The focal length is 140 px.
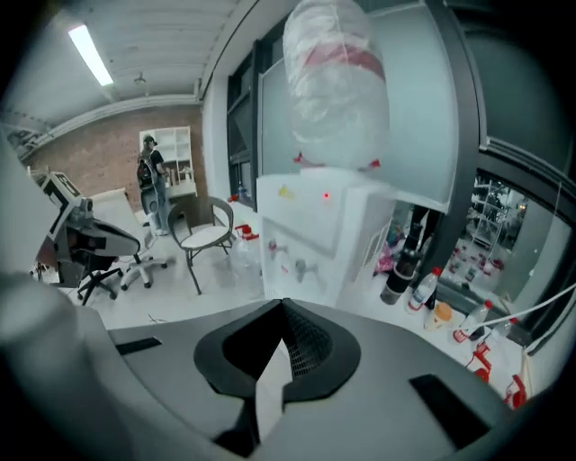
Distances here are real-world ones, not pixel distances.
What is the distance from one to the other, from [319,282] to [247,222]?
1145 mm

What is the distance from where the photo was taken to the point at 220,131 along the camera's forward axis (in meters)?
1.703

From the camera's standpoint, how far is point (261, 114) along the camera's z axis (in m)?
1.188

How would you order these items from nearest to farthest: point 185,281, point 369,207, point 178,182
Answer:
point 369,207 < point 185,281 < point 178,182

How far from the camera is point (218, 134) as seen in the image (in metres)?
1.701

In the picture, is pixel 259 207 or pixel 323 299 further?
pixel 259 207

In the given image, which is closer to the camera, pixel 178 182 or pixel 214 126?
pixel 214 126

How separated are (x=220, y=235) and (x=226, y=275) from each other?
1.280 feet

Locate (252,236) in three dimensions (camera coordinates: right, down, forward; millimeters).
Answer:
(-212, 28, 815)

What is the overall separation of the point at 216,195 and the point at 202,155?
4.011 feet

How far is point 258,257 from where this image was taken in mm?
851

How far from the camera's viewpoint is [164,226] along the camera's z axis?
1.736m

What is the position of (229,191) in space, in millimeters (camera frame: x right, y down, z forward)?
(-950, -672, 2120)

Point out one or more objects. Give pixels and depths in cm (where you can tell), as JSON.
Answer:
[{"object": "dispenser", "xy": [310, 230], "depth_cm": 24.1}, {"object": "person", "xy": [157, 168]}]

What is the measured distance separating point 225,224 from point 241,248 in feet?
4.313

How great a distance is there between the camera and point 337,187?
182 mm

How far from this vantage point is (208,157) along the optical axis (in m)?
2.027

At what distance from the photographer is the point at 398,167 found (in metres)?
0.536
